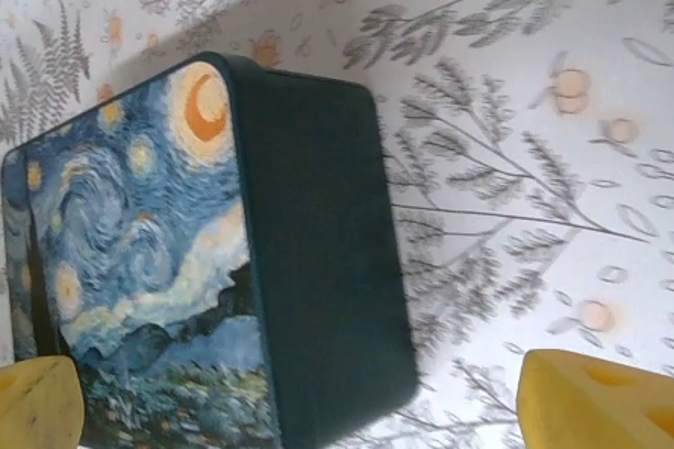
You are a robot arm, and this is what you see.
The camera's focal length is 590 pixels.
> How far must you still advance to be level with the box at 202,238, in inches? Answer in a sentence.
For the fingertips to be even with the box at 202,238, the arm must advance 3.3 inches.
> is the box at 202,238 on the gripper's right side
nope
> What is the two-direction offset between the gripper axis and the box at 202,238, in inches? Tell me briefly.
You'd move 1.1 inches left and 1.1 inches down.
